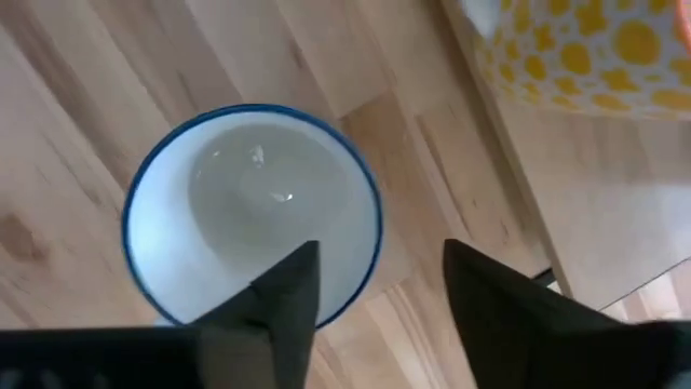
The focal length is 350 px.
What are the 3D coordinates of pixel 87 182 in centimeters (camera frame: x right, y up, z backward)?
(-15.3, 0.8, -20.1)

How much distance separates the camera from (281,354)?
63mm

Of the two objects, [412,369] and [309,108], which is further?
[412,369]

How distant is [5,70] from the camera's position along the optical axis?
0.184m

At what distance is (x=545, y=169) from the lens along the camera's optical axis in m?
0.194

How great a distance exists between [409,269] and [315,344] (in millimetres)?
83

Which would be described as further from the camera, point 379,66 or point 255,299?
point 379,66

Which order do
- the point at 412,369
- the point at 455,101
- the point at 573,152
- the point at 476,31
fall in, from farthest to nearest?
the point at 412,369 → the point at 455,101 → the point at 573,152 → the point at 476,31

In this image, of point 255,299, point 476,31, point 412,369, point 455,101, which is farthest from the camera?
point 412,369

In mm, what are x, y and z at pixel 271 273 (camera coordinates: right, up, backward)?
(-18, -18, -79)

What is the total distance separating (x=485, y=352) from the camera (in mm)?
79

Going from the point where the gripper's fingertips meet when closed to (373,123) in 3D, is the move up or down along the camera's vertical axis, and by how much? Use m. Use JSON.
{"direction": "up", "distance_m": 0.063}

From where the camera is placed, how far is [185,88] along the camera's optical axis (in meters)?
0.199

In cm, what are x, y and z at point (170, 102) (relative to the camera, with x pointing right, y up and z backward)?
(-10.4, 5.3, -20.0)

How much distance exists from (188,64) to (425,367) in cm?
25.9

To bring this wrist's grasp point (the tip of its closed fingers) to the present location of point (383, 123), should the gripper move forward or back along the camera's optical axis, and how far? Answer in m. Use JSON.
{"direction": "forward", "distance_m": 0.111}

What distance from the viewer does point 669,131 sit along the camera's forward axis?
0.201 metres

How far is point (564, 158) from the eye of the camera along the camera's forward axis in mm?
194

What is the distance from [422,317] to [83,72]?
0.848ft

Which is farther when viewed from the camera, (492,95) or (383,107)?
(383,107)

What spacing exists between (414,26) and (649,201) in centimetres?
17.7

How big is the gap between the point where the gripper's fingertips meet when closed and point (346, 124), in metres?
0.126

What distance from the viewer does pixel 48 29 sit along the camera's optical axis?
0.184 m

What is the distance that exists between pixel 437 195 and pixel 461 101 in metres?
0.063

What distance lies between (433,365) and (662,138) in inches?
8.21

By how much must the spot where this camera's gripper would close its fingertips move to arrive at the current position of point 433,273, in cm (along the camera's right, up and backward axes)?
(4.7, -3.7, -13.8)

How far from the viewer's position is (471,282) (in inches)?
3.32
